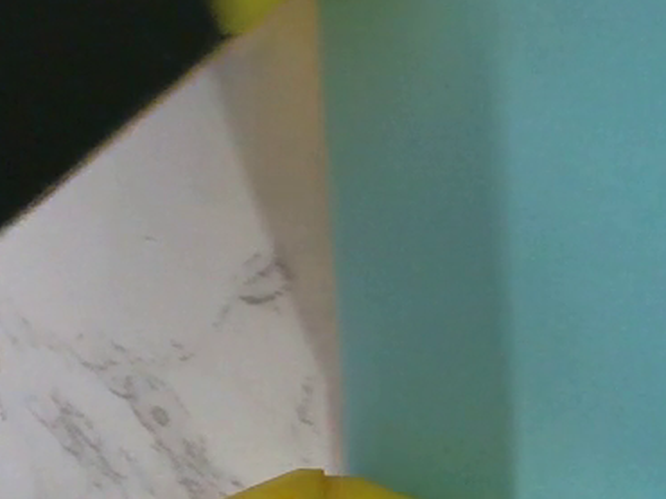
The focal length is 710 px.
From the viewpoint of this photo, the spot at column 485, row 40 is 7.5 cm away.
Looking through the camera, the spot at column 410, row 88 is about 8.2 cm away.
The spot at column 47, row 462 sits 17.4 cm from the camera.
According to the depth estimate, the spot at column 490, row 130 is 7.6 cm from the camera.
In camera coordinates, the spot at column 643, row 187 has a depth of 6.6 cm.
